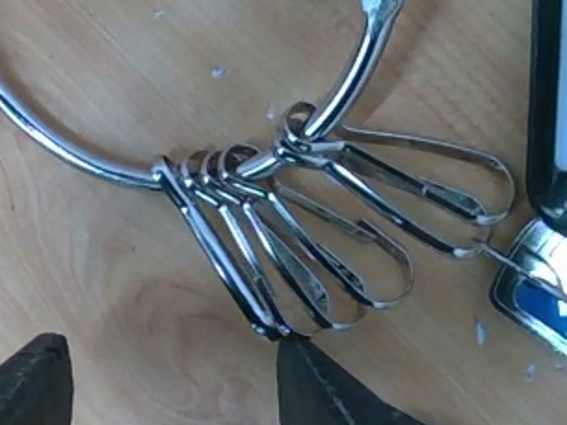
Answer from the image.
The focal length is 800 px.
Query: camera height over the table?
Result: 13.9 cm.
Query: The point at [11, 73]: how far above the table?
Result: 0.0 cm.
